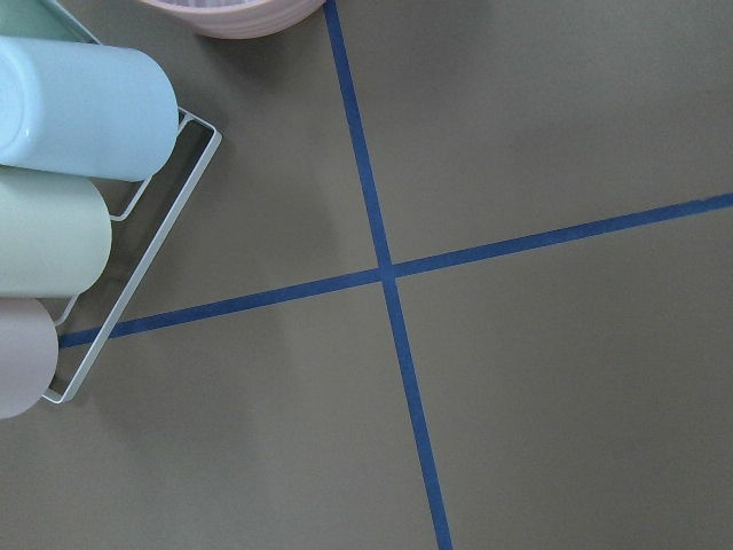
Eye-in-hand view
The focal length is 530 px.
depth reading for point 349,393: 38.2cm
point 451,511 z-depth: 37.5cm
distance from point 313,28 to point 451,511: 36.6cm
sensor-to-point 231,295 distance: 38.9cm
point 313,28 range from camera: 39.9cm
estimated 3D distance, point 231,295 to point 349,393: 11.2cm
